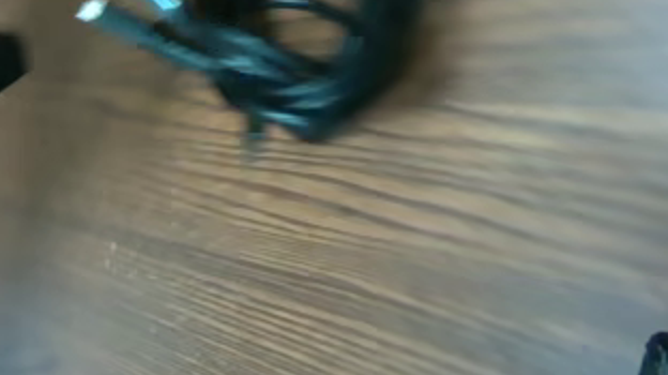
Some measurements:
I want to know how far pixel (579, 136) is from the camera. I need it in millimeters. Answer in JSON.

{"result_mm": 212}

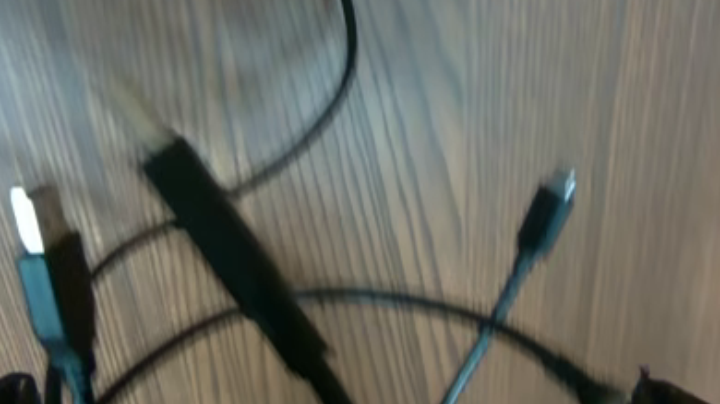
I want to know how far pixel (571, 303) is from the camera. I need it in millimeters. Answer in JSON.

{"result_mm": 407}

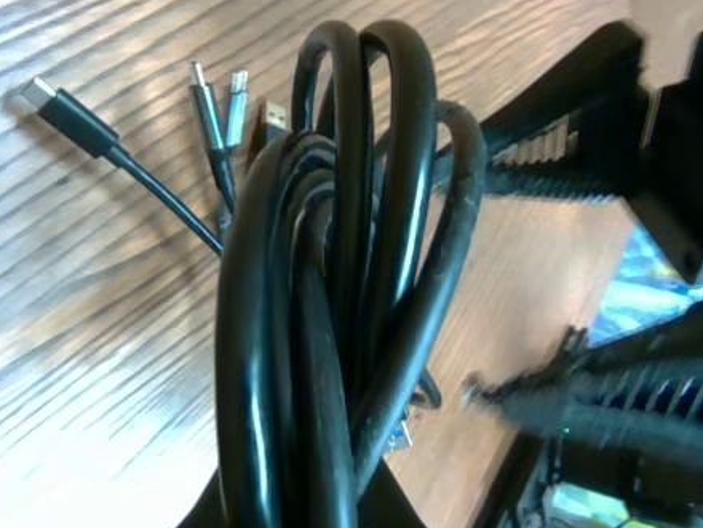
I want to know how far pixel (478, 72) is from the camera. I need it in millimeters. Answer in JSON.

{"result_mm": 413}

